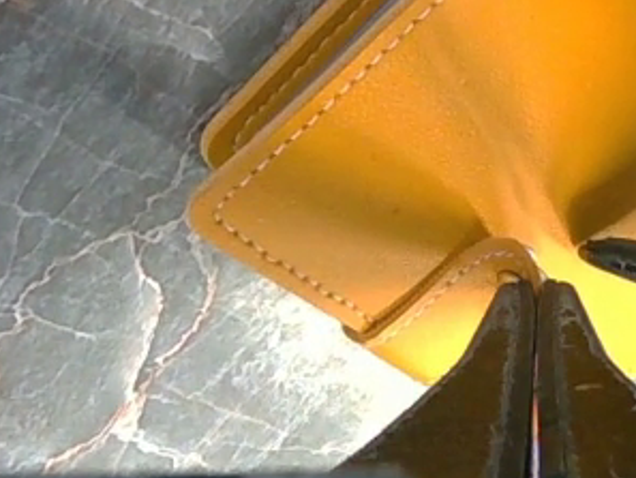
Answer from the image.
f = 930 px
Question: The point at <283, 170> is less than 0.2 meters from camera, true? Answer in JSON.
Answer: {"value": true}

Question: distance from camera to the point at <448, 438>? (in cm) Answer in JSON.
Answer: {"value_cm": 8.6}

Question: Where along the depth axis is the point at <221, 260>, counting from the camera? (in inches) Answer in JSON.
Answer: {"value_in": 6.2}

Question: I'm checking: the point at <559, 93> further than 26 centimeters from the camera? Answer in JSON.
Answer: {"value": false}

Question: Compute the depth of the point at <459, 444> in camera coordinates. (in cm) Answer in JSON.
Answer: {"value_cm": 8.4}

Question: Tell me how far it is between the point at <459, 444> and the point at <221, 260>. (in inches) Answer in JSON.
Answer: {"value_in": 3.1}

